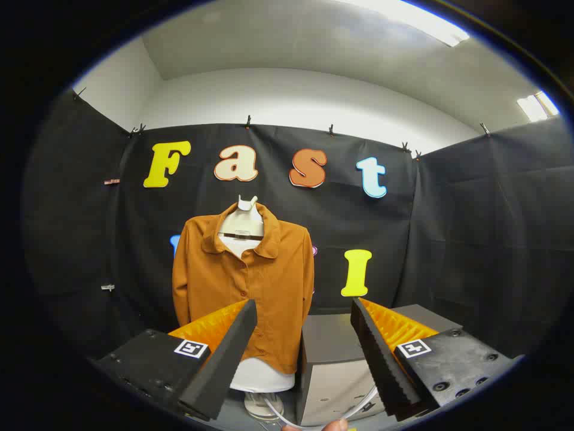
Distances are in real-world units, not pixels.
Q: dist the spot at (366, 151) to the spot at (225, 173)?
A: 33.3 inches.
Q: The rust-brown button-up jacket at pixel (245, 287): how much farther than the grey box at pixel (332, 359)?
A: 6.9 inches.
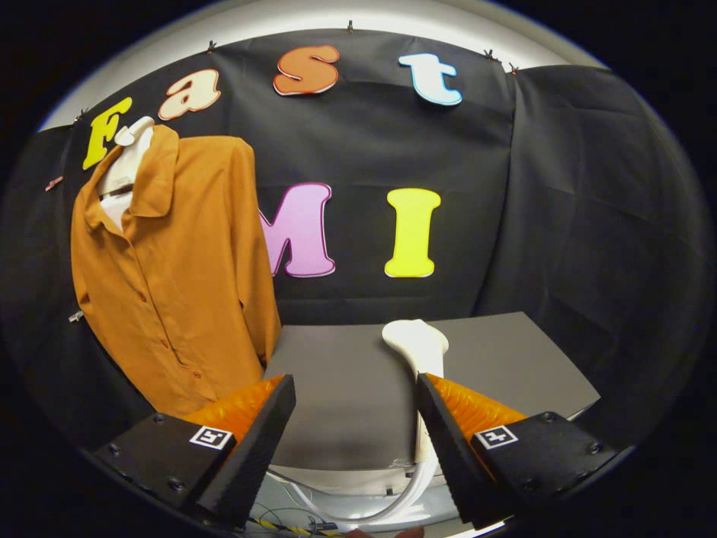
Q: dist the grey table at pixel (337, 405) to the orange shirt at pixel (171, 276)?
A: 11.7 inches.
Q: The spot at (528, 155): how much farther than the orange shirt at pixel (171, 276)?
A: 14.4 inches.
